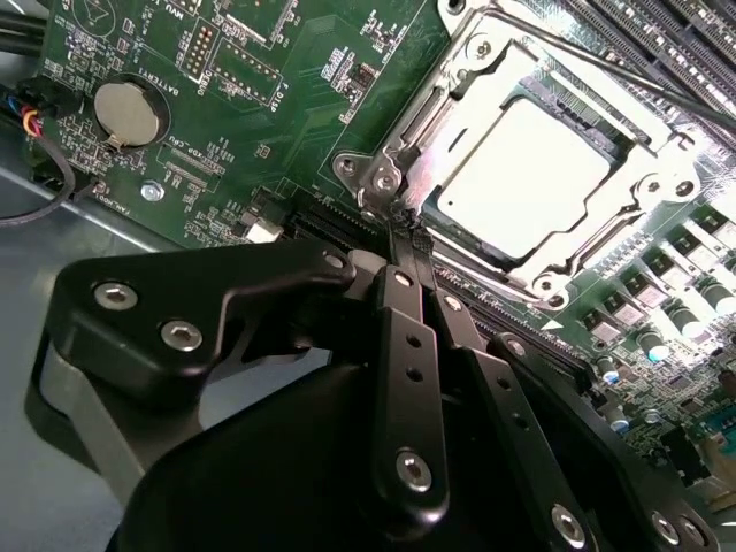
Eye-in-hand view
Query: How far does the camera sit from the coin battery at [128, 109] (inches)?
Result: ~5.5 inches
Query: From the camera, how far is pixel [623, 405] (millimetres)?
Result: ~203 millimetres
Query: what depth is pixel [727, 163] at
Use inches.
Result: ~5.5 inches
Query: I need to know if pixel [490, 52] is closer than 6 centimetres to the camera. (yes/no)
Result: no
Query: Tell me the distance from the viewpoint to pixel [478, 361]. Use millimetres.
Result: ~96 millimetres
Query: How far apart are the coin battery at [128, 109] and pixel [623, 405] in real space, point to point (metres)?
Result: ~0.228 metres
